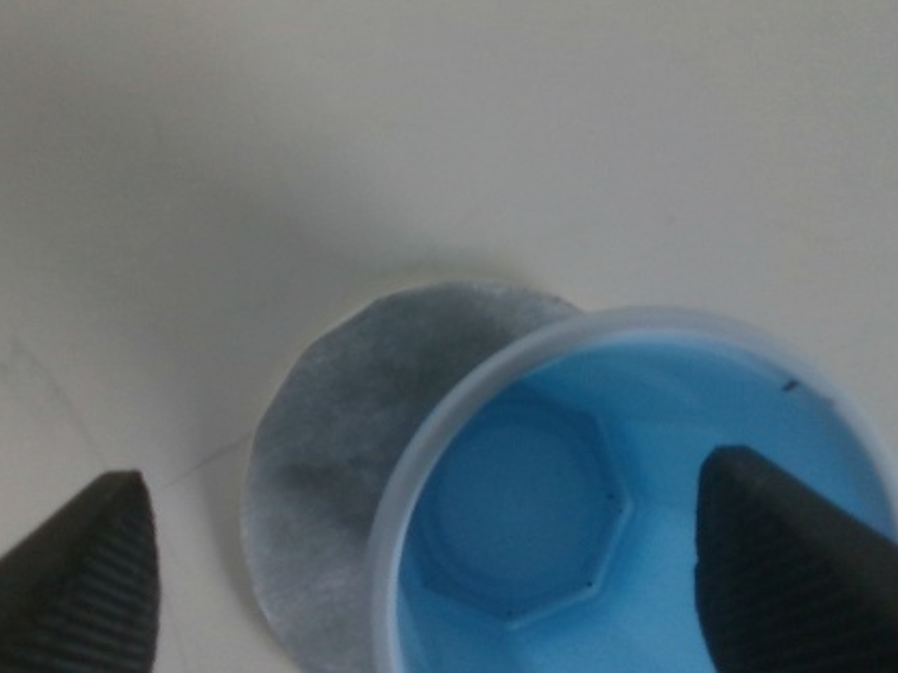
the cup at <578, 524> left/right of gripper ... right
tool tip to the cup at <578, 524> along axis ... 6 cm
